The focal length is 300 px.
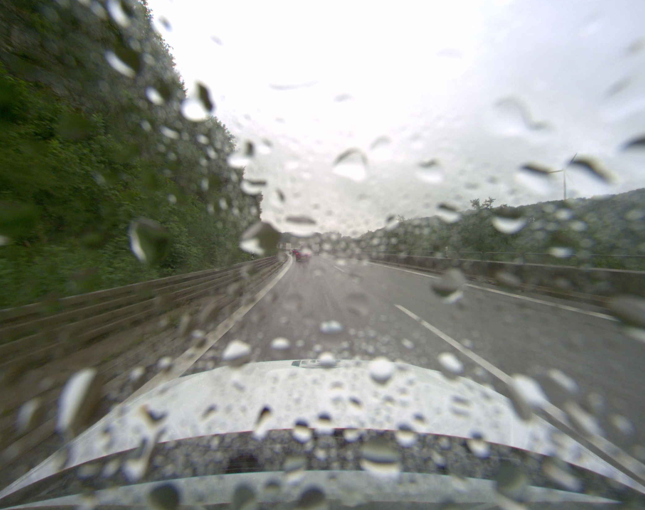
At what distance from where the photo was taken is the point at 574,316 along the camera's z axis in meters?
6.64

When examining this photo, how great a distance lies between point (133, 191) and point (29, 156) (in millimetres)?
3717

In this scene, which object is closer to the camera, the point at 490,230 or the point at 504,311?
the point at 504,311

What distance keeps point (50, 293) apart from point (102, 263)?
6.95 ft

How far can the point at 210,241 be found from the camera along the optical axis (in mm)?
15631

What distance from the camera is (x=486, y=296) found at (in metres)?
9.50

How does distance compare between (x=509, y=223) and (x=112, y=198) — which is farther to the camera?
(x=509, y=223)

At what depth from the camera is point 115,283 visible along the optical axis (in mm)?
4981

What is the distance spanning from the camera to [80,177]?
748 cm

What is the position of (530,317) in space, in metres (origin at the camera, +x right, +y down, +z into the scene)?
(4.36, 1.30, 6.51)

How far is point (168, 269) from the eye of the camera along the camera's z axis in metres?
8.37

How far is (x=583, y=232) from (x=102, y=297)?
3330cm

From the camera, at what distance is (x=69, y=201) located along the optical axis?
685 centimetres

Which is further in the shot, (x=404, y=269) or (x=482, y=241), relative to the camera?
(x=482, y=241)

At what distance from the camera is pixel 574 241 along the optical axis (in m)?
25.1

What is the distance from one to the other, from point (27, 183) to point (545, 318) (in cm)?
1120

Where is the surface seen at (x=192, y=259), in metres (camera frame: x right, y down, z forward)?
(-4.12, 0.14, 9.28)

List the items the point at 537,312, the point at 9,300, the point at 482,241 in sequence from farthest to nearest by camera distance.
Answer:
1. the point at 482,241
2. the point at 537,312
3. the point at 9,300

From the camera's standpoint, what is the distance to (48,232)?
6.13 metres

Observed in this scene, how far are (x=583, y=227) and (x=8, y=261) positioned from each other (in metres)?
33.8

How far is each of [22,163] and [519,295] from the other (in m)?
12.7

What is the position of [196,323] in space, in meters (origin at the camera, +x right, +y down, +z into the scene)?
(-2.57, 1.36, 6.01)

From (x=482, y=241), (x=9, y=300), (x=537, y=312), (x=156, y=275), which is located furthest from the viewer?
(x=482, y=241)
